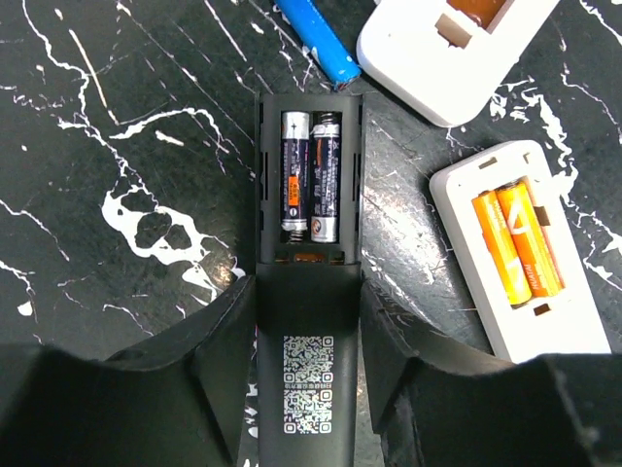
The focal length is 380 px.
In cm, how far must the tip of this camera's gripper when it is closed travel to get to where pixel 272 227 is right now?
3.2

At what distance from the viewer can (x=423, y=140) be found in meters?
0.145

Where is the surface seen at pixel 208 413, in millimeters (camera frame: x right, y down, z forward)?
(-22, 37, 79)

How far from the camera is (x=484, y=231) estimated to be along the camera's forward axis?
132 mm

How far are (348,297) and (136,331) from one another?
0.292ft

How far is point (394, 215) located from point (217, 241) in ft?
0.231

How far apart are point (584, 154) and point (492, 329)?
7.8 cm

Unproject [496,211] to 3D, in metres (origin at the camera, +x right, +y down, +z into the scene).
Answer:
(0.064, -0.009, 0.131)

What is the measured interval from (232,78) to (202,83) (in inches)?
0.45

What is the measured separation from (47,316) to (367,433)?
0.469 feet

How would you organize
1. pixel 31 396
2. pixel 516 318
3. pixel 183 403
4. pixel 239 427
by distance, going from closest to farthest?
pixel 31 396
pixel 183 403
pixel 239 427
pixel 516 318

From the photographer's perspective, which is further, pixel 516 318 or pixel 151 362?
pixel 516 318

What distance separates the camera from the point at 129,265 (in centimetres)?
15.0

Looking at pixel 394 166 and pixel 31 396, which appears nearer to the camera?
pixel 31 396

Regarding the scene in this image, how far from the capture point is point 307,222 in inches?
5.18

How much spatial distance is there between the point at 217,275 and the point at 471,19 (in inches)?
5.12

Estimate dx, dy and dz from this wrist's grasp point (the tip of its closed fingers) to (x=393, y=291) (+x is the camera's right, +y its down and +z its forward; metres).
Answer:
(0.035, 0.003, 0.005)

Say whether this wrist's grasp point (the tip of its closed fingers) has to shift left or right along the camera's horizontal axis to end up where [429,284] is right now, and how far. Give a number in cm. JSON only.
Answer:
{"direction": "right", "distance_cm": 4.9}

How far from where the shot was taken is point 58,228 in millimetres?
146

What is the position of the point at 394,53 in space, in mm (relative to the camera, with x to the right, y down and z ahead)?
(27, -60, 123)

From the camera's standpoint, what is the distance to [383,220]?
14.9 cm

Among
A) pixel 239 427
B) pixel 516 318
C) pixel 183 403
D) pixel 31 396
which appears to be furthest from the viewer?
pixel 516 318

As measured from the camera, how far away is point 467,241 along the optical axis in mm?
132

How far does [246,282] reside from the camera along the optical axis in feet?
0.435

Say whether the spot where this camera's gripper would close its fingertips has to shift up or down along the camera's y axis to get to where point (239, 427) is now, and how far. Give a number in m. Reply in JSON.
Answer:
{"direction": "down", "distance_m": 0.038}

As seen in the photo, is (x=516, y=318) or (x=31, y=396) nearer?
(x=31, y=396)

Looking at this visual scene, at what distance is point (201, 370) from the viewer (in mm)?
73
